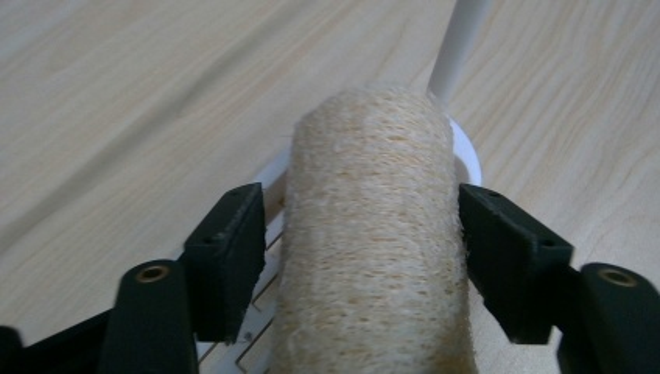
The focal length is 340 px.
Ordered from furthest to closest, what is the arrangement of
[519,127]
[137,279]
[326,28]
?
[326,28], [519,127], [137,279]

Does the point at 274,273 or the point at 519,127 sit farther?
the point at 519,127

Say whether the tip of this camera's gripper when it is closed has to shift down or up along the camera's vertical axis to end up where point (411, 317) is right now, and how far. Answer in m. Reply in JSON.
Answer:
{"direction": "down", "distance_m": 0.019}

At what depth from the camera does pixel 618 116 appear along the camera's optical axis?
14.3cm

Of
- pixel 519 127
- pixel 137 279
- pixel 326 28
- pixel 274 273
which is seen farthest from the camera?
pixel 326 28

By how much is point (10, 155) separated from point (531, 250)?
19.0 cm

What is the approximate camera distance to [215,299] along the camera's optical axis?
0.223 ft

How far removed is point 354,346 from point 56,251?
120mm

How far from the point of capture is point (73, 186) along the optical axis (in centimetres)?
13.4

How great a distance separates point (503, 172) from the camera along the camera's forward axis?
0.435 feet

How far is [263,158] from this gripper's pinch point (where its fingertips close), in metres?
0.048

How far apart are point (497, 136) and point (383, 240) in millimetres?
92

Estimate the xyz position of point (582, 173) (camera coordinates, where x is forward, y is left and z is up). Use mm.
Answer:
(132, -100, 5)

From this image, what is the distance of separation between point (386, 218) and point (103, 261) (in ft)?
0.349

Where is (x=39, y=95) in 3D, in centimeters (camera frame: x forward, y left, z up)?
(15.2, 13.2, 4.1)

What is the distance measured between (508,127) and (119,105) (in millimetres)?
169

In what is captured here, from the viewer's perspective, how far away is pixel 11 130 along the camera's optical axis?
0.475 ft

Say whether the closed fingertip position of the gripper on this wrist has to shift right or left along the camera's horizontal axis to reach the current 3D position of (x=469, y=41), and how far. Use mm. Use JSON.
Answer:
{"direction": "right", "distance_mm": 26}

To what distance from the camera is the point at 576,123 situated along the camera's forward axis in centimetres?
14.1

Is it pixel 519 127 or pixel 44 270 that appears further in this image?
pixel 519 127

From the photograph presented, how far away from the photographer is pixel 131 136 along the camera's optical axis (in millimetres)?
143

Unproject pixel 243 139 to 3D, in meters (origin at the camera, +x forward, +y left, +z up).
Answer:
(0.141, 0.036, 0.020)

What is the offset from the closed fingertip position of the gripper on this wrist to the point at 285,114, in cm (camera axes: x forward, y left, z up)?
(3.2, 2.9, 3.9)

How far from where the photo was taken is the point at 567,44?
0.159 meters

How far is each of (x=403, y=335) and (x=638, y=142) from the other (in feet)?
0.460

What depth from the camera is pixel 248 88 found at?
0.152 metres
